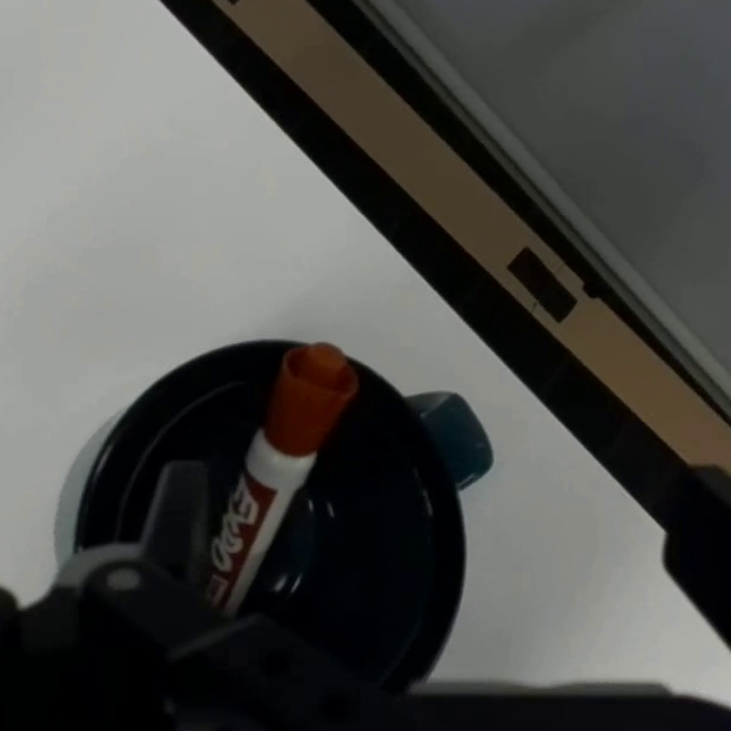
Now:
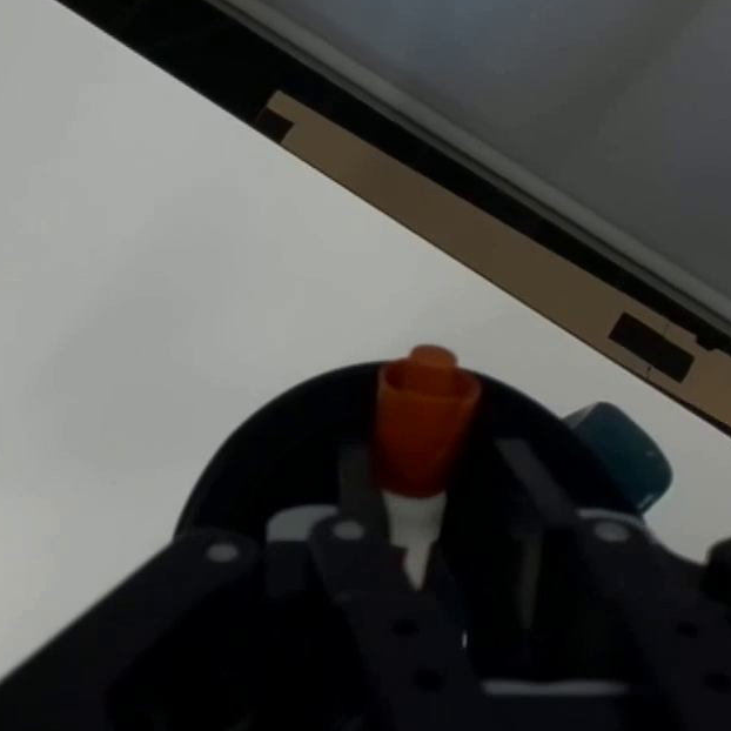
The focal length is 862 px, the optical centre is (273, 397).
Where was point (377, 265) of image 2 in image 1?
[303, 217]
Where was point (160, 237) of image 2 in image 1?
[113, 154]
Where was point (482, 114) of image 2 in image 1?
[442, 20]
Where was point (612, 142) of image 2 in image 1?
[555, 81]
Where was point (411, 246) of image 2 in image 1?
[336, 205]
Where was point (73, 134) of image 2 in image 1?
[47, 34]
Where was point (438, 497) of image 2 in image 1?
[307, 459]
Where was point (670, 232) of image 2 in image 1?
[585, 180]
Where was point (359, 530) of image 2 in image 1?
on the gripper
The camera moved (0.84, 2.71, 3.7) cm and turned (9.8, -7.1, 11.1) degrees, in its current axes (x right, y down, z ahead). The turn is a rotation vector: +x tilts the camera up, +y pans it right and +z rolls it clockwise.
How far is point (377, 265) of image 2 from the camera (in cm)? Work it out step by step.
In image 1: (303, 217)
Lens distortion: small
Without the rotation = (303, 217) rotated by (-9.8, 7.1, -11.1) degrees = (388, 353)
Parallax in y = 353 - 265 = 88 px
Pixels from centre = 353 - 397 = -44 px
Depth = (focal length * move down - pixels from centre * move ahead) / parallax = (862 * 2.71 - (-44) * 3.7) / 88 = (2336.02 - (-162.8)) / 88 = 2498.82 / 88 = 28.4 cm
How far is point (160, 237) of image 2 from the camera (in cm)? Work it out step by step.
In image 1: (113, 154)
Lens distortion: small
Without the rotation = (113, 154) rotated by (-9.8, 7.1, -11.1) degrees = (197, 333)
Parallax in y = 333 - 237 = 96 px
Pixels from centre = 333 - 397 = -64 px
Depth = (focal length * move down - pixels from centre * move ahead) / parallax = (862 * 2.71 - (-64) * 3.7) / 96 = (2336.02 - (-236.8)) / 96 = 2572.82 / 96 = 26.8 cm
